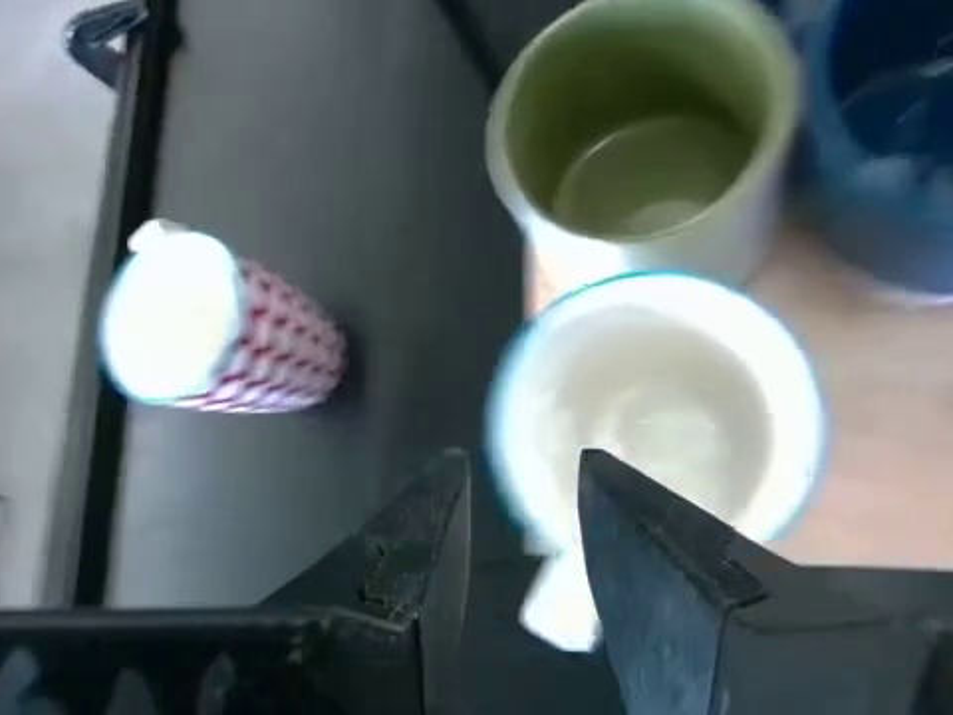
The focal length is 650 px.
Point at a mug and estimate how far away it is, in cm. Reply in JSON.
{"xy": [648, 100], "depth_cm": 28.5}
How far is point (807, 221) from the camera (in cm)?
27.1
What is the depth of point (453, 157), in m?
0.424
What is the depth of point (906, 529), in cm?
23.0
